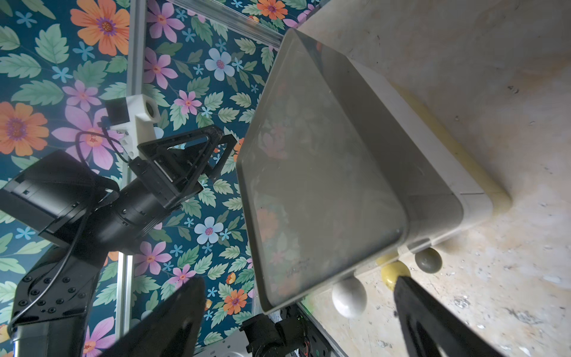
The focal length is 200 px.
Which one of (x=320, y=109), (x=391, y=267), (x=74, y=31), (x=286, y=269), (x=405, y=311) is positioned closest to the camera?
(x=405, y=311)

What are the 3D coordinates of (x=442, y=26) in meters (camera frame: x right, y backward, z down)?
(0.203, -0.274, -0.190)

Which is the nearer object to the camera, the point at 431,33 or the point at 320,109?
the point at 320,109

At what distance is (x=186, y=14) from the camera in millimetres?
564

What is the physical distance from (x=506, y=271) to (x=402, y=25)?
0.34 m

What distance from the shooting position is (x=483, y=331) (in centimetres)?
22.9

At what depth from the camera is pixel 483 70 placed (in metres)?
0.24

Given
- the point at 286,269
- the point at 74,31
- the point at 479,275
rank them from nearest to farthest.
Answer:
1. the point at 286,269
2. the point at 479,275
3. the point at 74,31

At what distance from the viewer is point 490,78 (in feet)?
0.76

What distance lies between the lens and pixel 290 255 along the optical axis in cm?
17.4

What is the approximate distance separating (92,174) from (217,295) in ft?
2.09

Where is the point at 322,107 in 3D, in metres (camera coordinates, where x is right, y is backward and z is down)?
(0.020, -0.142, -0.044)

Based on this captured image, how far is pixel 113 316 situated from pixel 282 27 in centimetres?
93.3

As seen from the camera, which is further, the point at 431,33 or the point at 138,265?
the point at 138,265

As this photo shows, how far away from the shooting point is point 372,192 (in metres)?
0.11

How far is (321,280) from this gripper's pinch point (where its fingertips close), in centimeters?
5.4

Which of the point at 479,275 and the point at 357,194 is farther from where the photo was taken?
the point at 479,275

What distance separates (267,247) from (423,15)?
373mm

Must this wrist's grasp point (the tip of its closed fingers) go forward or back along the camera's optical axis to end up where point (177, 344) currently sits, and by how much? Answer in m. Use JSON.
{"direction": "back", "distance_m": 0.017}

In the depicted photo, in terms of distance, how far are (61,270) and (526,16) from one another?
540mm

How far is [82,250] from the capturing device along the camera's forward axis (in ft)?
0.70

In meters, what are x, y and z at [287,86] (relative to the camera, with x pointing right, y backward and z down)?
(-0.006, -0.183, -0.075)

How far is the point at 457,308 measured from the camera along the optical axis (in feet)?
0.82

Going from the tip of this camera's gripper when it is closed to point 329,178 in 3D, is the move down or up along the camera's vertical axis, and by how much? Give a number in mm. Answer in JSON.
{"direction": "up", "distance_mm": 48}

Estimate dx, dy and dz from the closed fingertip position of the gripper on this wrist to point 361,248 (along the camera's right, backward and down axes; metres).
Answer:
(0.038, -0.019, -0.011)

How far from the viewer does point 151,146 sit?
0.20m

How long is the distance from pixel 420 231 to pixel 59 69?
72.8cm
